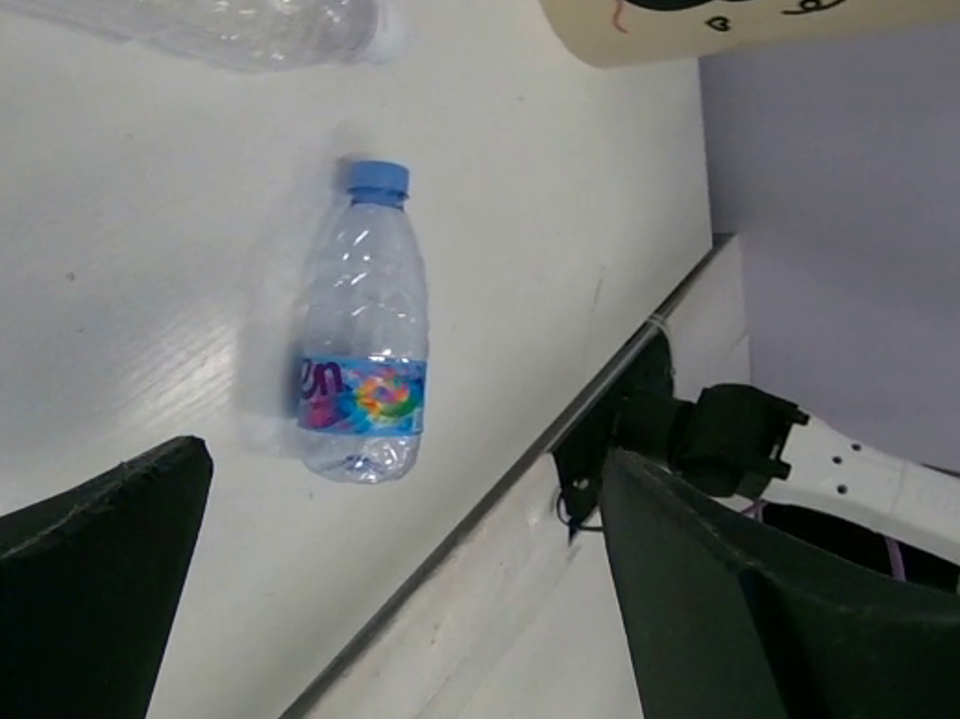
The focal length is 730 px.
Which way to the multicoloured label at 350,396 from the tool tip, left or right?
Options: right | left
left

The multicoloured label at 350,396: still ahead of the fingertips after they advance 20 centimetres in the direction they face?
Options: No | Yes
No

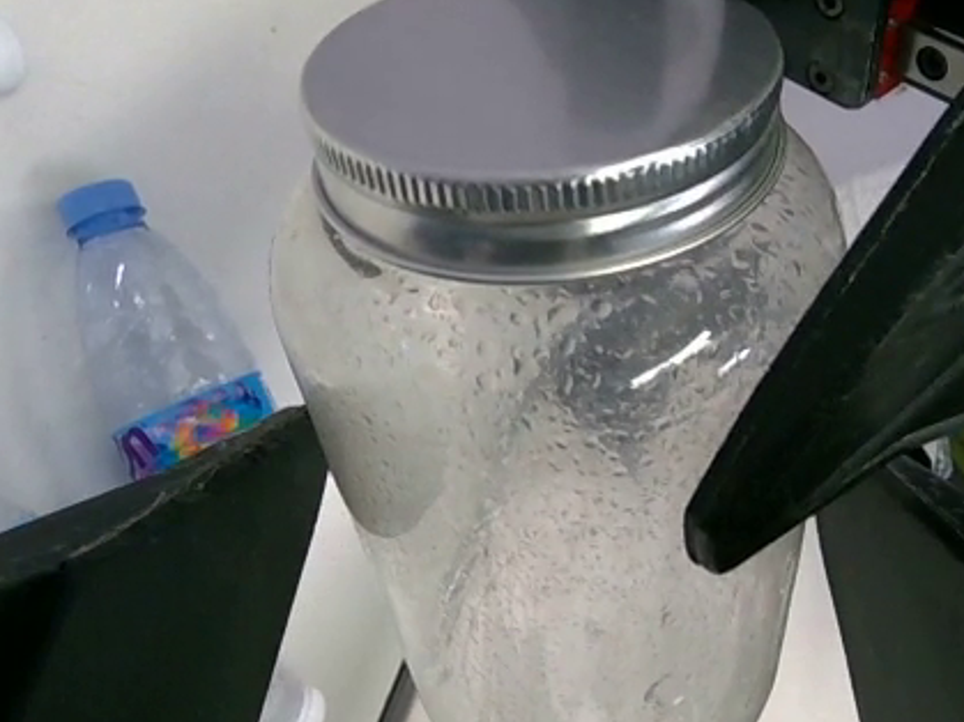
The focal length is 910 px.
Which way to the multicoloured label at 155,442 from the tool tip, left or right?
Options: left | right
left

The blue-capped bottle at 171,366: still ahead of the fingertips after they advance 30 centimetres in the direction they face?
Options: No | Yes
No

